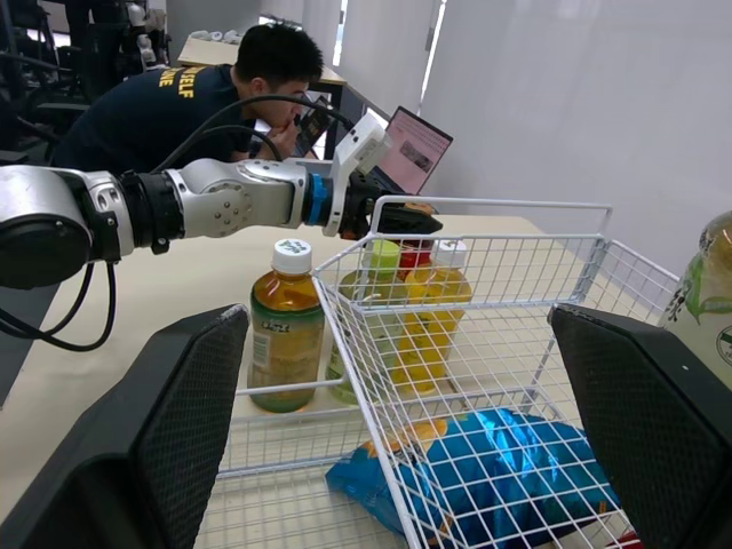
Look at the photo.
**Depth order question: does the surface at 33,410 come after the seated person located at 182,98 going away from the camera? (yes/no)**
No

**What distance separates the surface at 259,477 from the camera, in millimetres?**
Around 345 millimetres

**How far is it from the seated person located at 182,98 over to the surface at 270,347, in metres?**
Around 0.845 metres

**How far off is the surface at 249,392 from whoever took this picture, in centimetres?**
Around 31.8 centimetres

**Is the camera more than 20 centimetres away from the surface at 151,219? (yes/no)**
Yes

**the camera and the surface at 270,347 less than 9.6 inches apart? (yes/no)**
No

